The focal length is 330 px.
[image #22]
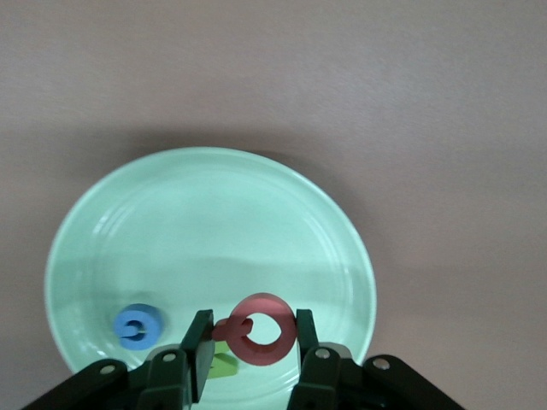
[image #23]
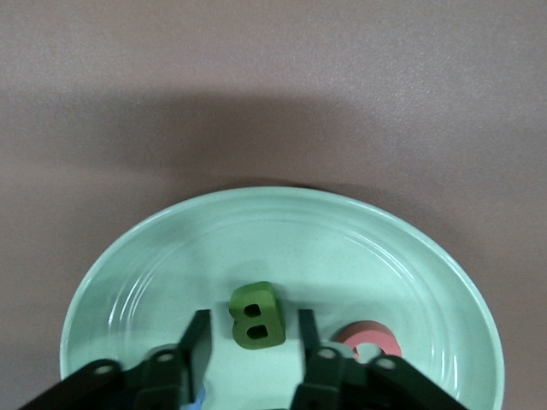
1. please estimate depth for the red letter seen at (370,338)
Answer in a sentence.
From the look of it, the red letter seen at (370,338) is 15.5 cm from the camera.
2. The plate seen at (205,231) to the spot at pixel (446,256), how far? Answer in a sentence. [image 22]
The actual distance between the plate seen at (205,231) and the spot at pixel (446,256) is close to 15.7 cm.
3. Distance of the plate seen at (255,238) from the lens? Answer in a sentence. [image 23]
From where the picture was taken, the plate seen at (255,238) is about 14.9 cm away.
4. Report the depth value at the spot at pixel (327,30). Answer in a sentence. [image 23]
From the look of it, the spot at pixel (327,30) is 12.9 cm from the camera.
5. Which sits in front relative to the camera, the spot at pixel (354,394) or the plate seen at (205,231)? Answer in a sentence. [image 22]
In the depth comparison of the spot at pixel (354,394) and the plate seen at (205,231), the closer one is the spot at pixel (354,394).
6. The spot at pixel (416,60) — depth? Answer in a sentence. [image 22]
Along the camera's viewing axis, the spot at pixel (416,60) is 18.7 cm out.
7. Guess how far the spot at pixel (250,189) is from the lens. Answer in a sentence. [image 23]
The estimated depth of the spot at pixel (250,189) from the camera is 12.2 cm.
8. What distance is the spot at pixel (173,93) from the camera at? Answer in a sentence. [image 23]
The estimated depth of the spot at pixel (173,93) from the camera is 13.9 cm.
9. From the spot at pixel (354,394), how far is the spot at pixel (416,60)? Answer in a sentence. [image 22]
The 3D distance between the spot at pixel (354,394) and the spot at pixel (416,60) comes to 17.5 cm.
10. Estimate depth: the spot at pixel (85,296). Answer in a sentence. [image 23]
The distance from the camera to the spot at pixel (85,296) comes out to 14.1 cm.
